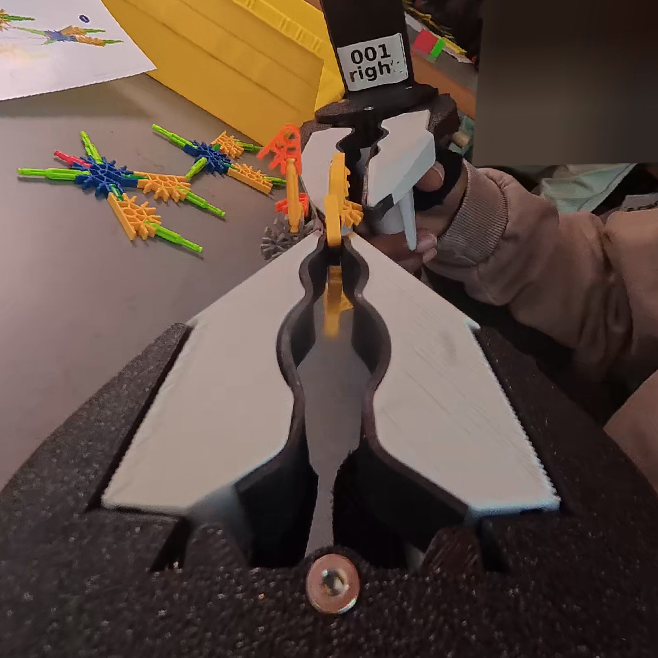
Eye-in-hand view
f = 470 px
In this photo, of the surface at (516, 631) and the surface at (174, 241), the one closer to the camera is the surface at (516, 631).
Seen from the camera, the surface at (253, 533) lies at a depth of three inches.
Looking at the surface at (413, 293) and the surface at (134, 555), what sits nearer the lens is the surface at (134, 555).
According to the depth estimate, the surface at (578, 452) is three inches from the camera.
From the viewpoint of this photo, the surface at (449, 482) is three inches away.
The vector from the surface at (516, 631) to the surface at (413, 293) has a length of three inches.
